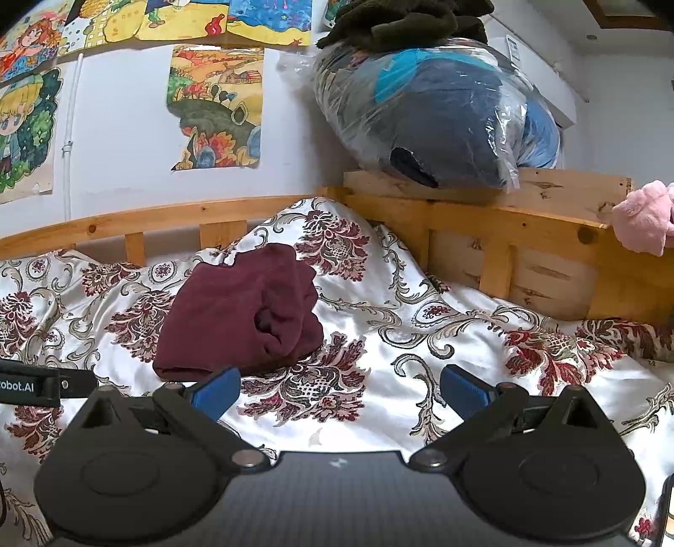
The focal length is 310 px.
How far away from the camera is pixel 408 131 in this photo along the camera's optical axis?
0.445 meters

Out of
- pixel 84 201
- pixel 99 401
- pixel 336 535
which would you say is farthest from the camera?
pixel 84 201

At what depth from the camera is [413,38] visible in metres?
0.471

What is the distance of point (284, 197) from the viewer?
751 mm

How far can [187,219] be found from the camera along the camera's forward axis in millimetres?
652

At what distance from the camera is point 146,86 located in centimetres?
54.8

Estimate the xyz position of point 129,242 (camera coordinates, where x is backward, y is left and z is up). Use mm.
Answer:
(-598, 491, 117)

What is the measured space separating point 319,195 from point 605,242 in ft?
2.240

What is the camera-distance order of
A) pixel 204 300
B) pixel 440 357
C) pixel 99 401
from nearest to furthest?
pixel 99 401, pixel 440 357, pixel 204 300

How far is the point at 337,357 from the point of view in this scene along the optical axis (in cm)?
37.5

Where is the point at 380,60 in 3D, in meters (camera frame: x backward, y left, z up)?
(-0.496, -0.078, 0.465)

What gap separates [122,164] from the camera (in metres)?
0.587

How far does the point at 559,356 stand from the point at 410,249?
16.30 inches

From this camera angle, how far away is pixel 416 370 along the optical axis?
314 millimetres

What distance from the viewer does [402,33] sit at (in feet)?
1.518

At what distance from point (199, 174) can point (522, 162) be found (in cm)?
71.2

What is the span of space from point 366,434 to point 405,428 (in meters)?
0.036

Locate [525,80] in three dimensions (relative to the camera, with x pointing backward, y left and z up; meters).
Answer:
(-0.443, -0.374, 0.431)

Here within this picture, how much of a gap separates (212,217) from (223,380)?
663 mm

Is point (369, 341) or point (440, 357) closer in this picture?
point (440, 357)

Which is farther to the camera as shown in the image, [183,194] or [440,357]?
[183,194]

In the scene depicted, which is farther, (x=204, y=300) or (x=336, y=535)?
(x=204, y=300)

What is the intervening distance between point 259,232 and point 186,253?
0.204 metres
